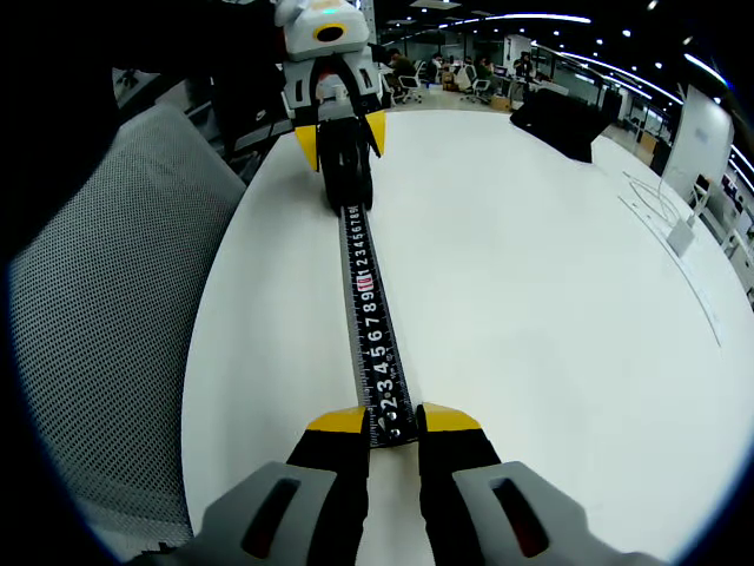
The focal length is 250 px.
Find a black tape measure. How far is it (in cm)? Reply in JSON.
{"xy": [385, 400], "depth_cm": 12.1}
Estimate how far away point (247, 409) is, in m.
0.127
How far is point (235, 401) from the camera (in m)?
0.130
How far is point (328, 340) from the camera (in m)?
0.155
